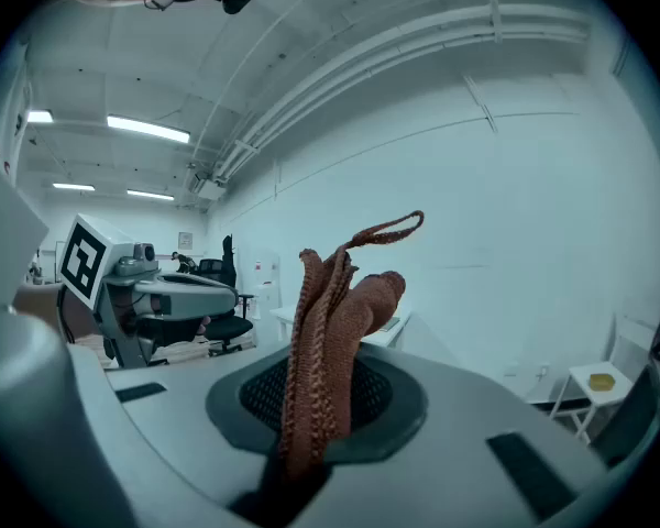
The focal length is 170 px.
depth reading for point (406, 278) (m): 1.2
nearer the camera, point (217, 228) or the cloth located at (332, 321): cloth located at (332, 321)
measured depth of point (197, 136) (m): 2.0
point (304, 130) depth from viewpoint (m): 2.0
